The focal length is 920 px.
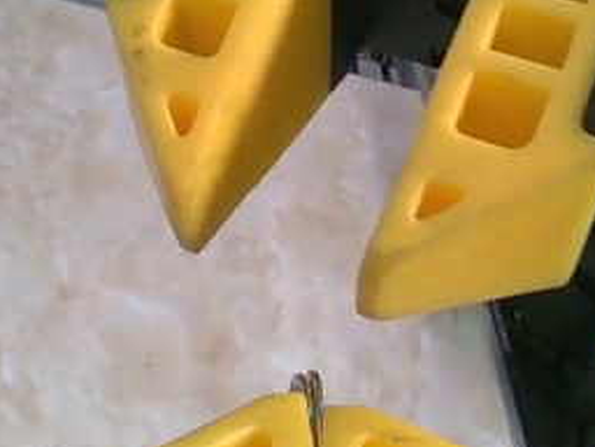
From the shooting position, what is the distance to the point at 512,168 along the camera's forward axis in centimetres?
11.9

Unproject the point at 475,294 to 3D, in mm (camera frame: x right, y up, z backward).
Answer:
(25, -10, -131)

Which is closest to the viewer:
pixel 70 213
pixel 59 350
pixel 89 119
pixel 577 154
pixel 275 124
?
pixel 577 154

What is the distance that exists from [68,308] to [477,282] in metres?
0.381

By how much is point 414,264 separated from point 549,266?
0.080ft

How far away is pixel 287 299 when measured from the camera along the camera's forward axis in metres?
0.536

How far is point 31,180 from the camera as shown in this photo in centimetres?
52.4

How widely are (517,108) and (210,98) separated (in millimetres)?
43

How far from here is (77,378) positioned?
45.7 centimetres

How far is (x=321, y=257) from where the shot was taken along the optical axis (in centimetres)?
57.0

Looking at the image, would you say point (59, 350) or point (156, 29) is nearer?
point (156, 29)

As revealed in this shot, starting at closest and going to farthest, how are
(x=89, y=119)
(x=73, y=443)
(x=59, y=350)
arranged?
1. (x=73, y=443)
2. (x=59, y=350)
3. (x=89, y=119)

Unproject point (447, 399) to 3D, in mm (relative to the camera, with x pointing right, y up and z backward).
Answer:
(85, -99, -533)

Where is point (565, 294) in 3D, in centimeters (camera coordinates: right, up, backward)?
(15.4, -4.0, -53.0)

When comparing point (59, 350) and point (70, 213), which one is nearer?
point (59, 350)

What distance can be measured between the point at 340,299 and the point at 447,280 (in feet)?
1.404

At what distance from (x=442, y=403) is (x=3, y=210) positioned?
0.267 m

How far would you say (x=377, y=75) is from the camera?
73.1 centimetres

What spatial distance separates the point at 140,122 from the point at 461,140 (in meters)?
0.046

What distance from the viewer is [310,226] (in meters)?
0.583

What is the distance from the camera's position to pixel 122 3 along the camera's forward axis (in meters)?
0.136

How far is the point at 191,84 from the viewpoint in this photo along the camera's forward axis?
13.0 centimetres

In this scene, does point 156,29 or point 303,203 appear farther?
point 303,203
